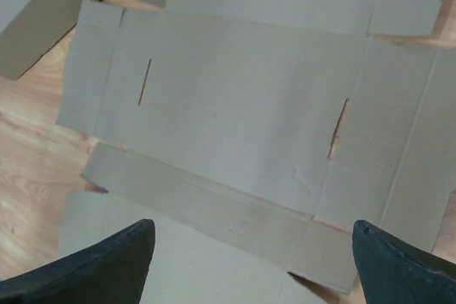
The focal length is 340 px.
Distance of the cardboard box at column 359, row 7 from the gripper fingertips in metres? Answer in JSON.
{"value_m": 0.28}
